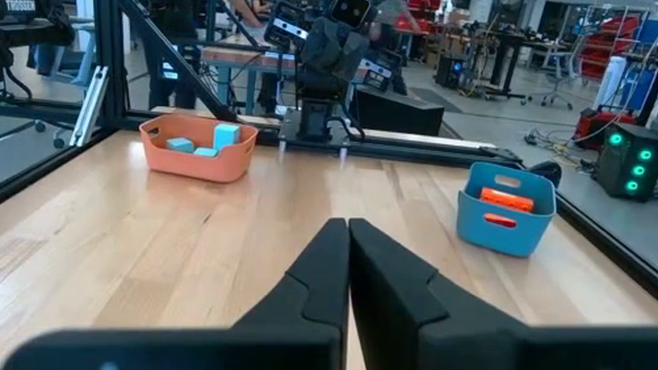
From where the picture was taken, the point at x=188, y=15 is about 202 cm away.
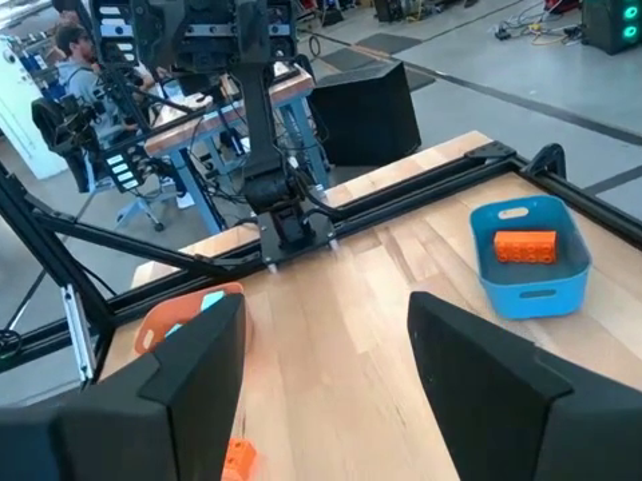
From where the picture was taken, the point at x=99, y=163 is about 192 cm away.
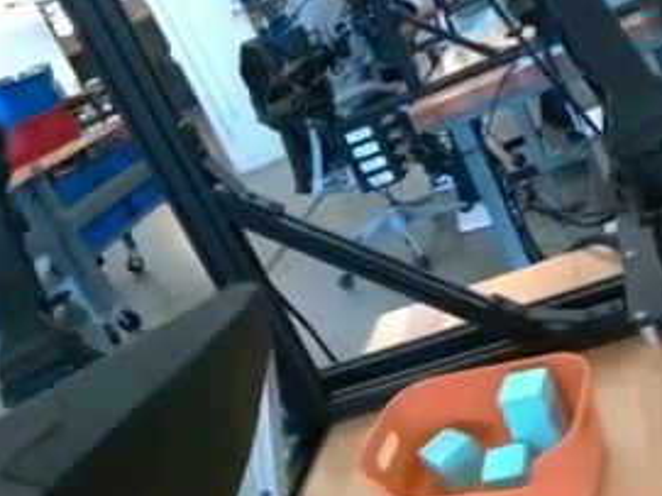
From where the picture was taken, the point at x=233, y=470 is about 10 cm away.
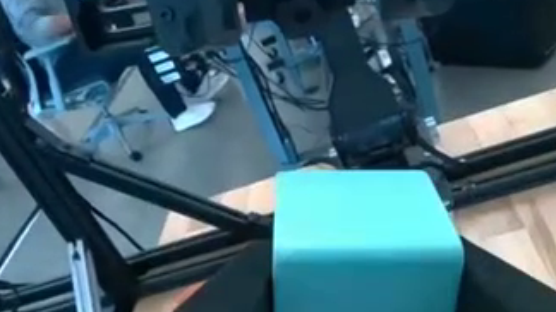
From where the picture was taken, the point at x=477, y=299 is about 8 cm away.
